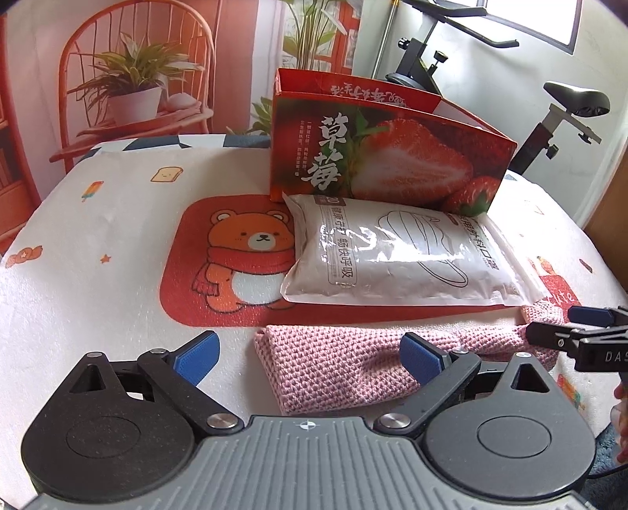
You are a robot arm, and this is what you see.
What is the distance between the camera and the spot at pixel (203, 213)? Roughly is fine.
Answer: The spot at pixel (203, 213) sits about 0.31 m away.
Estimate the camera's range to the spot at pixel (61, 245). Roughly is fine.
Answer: Roughly 0.24 m.
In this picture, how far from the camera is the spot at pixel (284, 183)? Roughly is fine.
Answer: Roughly 0.31 m from the viewpoint.
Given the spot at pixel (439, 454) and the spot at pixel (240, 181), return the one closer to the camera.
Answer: The spot at pixel (439, 454) is the nearer one.
